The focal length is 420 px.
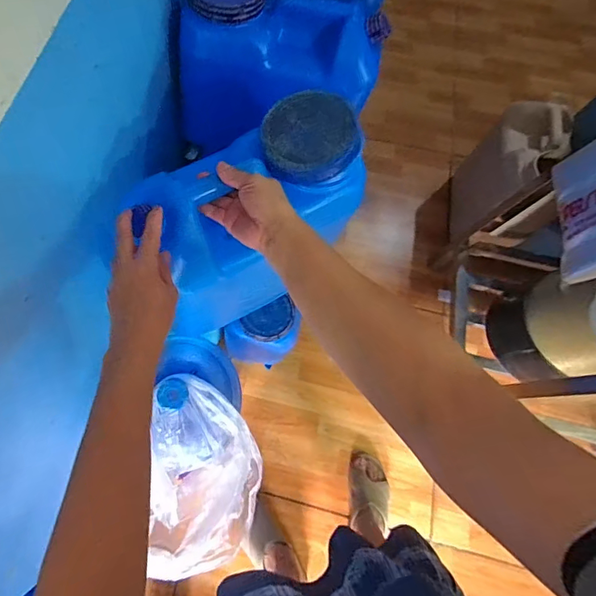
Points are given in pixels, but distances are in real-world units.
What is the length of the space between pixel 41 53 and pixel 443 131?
1.715 metres

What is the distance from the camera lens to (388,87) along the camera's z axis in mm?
1783

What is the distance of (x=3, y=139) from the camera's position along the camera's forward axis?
11.41 inches

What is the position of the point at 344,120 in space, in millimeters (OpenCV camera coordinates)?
(49, -212, 489)

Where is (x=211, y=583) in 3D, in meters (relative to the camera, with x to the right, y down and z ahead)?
(-0.242, 0.720, 1.158)

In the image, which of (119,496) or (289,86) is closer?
(119,496)

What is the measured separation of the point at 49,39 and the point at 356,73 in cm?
46.0

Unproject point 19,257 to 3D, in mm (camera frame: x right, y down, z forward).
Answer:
(-276, -40, 368)

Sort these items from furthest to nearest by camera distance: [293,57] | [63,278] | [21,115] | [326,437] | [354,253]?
[354,253] → [326,437] → [293,57] → [63,278] → [21,115]

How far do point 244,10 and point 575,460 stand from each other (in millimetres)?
629

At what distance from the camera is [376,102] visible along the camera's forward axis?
1824mm

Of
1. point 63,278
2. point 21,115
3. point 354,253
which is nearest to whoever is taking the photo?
point 21,115

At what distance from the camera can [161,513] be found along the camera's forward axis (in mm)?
833

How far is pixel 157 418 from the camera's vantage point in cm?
76.8

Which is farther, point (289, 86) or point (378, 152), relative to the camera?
point (378, 152)

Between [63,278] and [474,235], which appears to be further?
[474,235]

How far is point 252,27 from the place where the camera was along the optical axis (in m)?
0.593

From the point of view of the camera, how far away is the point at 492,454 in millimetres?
321

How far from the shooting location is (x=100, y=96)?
1.415 feet

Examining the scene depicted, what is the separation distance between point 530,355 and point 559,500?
3.088ft

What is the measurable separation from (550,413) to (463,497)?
1392mm

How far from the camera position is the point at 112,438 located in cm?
33.5

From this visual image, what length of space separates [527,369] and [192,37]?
1.078m
